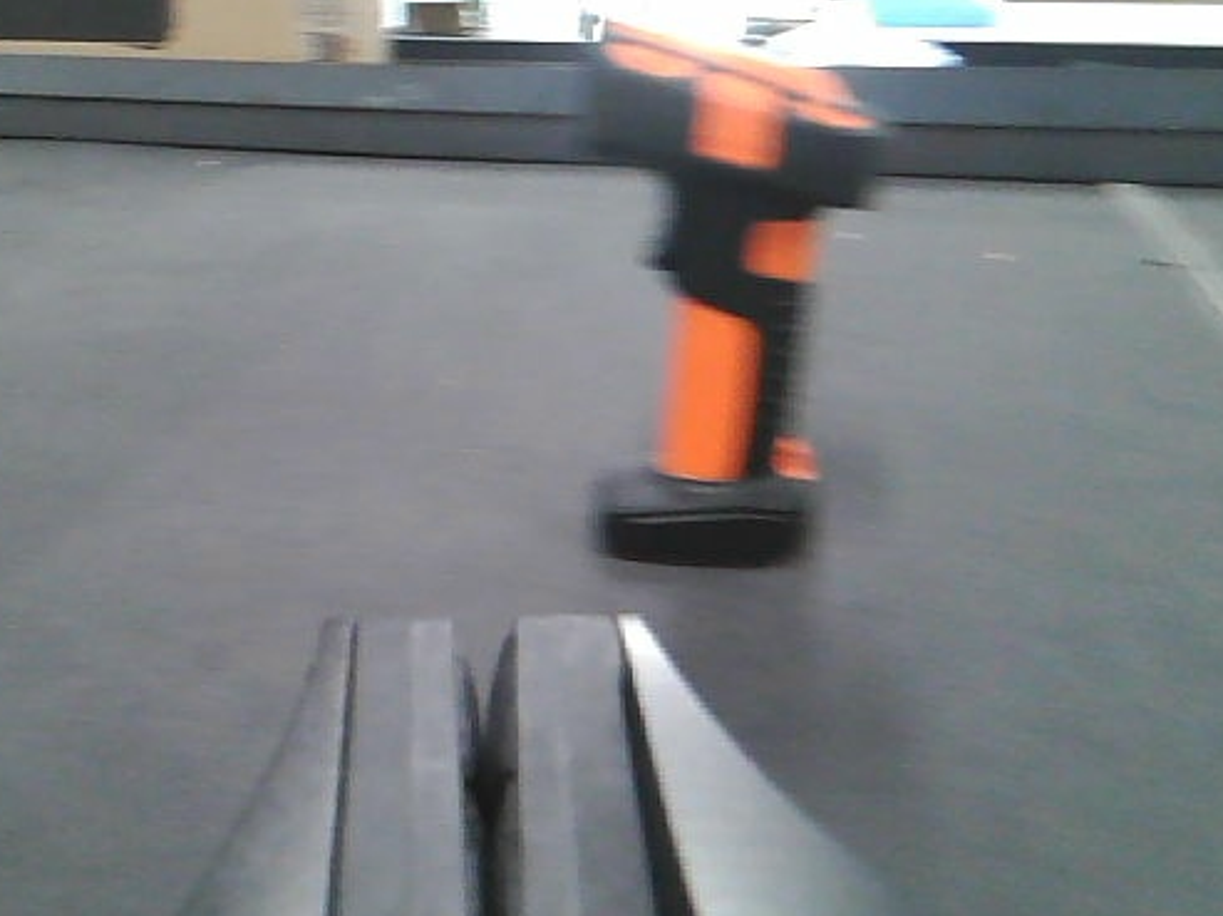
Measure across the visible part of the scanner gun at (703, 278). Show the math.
Actual span ≈ 18.1 cm
Edge pixels: (651, 561), (746, 51)
Span in pixels = sqrt((746 - 651)^2 + (561 - 51)^2) = 519 px
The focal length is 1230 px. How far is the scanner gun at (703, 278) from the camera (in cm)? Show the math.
Depth = focal length * actual span / span in pixels = 1230 * 18.1 / 519 = 42.9 cm
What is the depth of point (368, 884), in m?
0.08
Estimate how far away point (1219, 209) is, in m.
0.86
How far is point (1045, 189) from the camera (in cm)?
92.4
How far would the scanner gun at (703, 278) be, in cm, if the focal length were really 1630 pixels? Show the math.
Depth = focal length * actual span / span in pixels = 1630 * 18.1 / 519 = 56.8 cm
